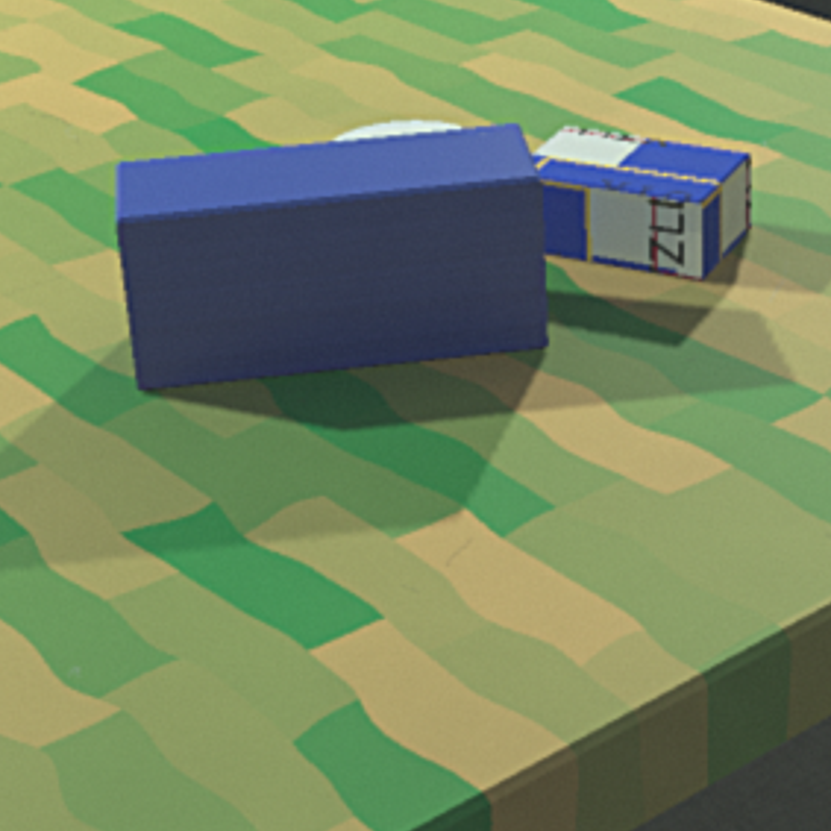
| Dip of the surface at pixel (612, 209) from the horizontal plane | 90 deg |
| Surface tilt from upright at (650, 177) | 89 deg |
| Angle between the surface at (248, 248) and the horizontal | 90 deg |
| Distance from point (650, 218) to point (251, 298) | 11.7 cm |
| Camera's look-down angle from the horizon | 29 deg |
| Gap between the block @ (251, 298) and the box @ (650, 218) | 2.0 cm |
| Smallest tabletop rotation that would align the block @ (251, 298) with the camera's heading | 86 deg |
